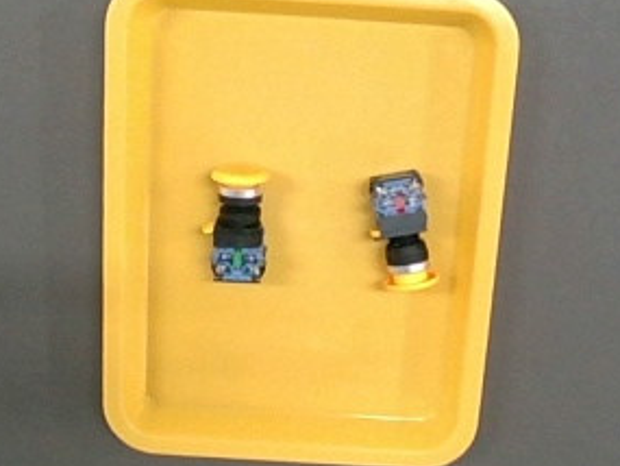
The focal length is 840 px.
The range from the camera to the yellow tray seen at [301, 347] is 61.5 cm.
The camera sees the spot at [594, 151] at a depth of 58.0 cm.
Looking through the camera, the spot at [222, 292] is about 60.6 cm away.
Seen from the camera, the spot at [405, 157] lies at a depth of 58.1 cm.
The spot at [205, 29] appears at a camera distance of 56.2 cm.
